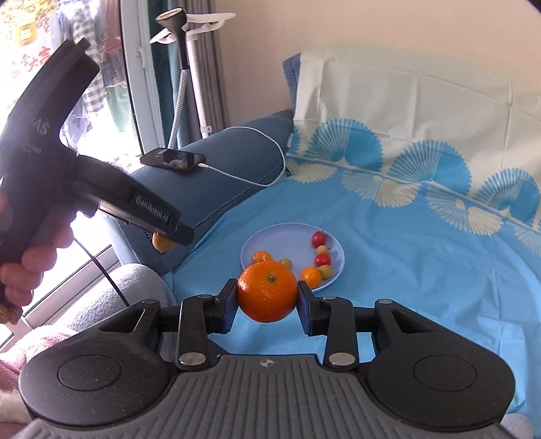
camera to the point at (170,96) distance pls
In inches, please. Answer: ~38 in
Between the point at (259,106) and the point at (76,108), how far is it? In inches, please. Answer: ~45 in
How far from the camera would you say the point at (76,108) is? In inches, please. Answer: ~43 in
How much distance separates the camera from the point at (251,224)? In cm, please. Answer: ~60 cm
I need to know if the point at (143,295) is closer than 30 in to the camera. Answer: yes
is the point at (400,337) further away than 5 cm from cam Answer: yes
